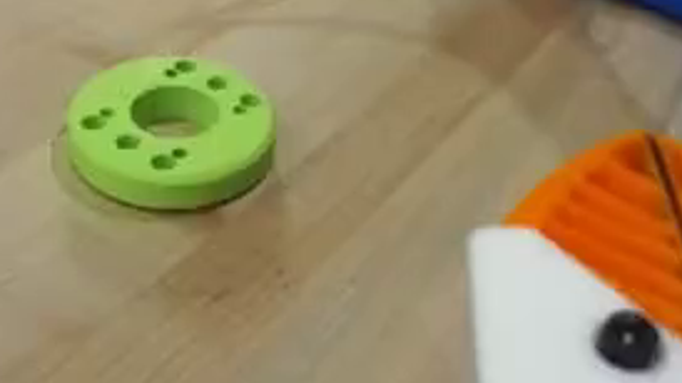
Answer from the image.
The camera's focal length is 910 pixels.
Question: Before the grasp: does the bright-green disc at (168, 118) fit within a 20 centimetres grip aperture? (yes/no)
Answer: yes

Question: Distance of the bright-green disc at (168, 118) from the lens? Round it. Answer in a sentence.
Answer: The bright-green disc at (168, 118) is at a depth of 42 centimetres.

